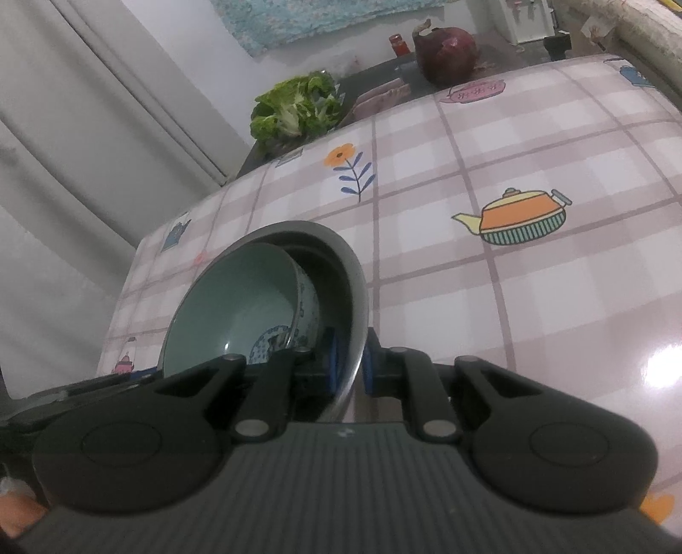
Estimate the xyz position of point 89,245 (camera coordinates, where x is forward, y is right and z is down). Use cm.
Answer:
(100.6, -106.3, -5.7)

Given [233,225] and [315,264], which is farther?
[233,225]

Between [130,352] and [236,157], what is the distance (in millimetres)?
1509

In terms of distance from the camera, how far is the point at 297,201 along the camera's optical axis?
12.20 inches

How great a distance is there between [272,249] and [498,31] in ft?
6.236

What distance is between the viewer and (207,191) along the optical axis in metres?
1.647

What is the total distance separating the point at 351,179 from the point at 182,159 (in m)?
1.554

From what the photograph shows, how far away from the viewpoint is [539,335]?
0.446 ft

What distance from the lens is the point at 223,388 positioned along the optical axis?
7.3cm

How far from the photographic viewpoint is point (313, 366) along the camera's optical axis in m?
0.094

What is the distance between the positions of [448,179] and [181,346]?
220mm

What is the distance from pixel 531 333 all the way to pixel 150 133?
1.741 metres

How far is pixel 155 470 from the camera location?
3.8cm

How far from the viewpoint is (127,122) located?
120.3cm

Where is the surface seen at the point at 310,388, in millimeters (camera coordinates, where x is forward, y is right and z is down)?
(89, -10, 38)

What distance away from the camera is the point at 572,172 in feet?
0.567

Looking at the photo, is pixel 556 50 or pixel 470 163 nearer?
pixel 470 163

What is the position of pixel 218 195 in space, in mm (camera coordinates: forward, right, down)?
(426, -183, -91)

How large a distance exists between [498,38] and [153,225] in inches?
59.55

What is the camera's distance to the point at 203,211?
1.386 feet

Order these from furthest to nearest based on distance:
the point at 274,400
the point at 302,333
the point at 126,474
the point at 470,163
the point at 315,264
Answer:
1. the point at 470,163
2. the point at 315,264
3. the point at 302,333
4. the point at 274,400
5. the point at 126,474

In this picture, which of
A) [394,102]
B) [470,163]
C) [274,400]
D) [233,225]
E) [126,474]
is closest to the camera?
[126,474]

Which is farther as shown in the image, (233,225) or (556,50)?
(556,50)
